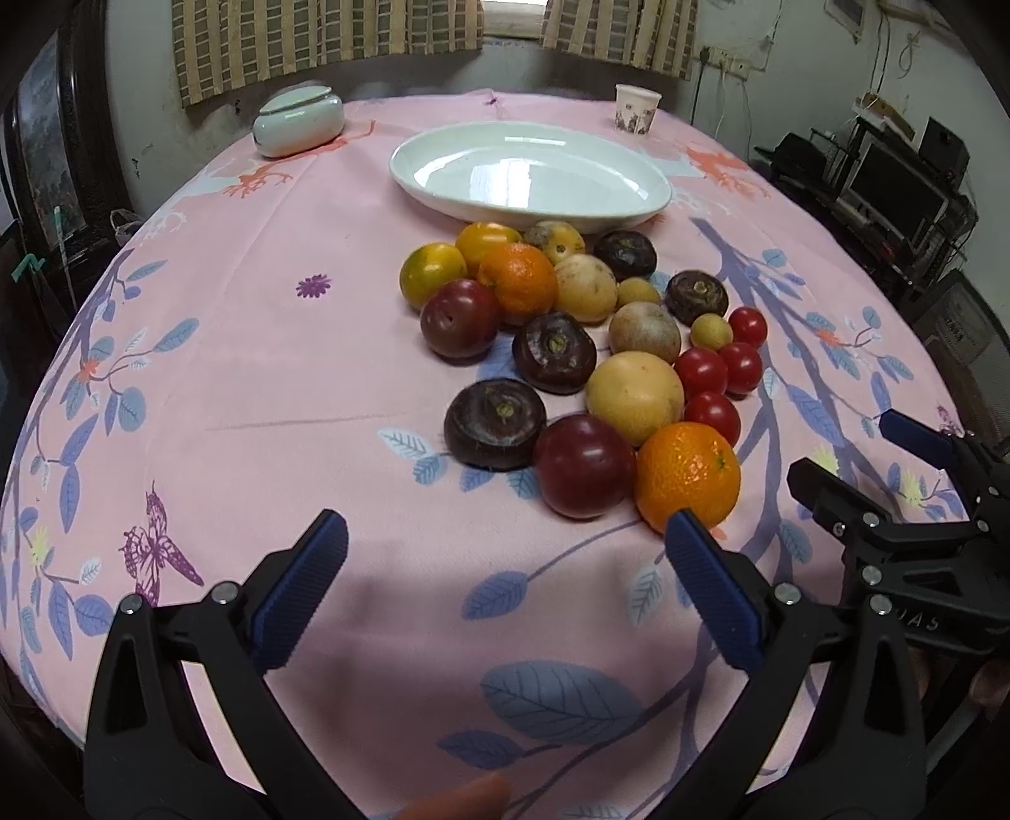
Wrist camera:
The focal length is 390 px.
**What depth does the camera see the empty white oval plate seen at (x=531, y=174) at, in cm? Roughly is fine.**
About 34 cm

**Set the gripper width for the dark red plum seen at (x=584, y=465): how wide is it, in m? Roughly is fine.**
About 0.04 m

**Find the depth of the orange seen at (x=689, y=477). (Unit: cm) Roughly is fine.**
About 13 cm

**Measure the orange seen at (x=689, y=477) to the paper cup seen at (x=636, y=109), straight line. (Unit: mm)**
About 577 mm

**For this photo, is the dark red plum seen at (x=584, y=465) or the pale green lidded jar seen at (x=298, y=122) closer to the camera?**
The dark red plum

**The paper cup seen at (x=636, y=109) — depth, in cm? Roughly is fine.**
About 44 cm

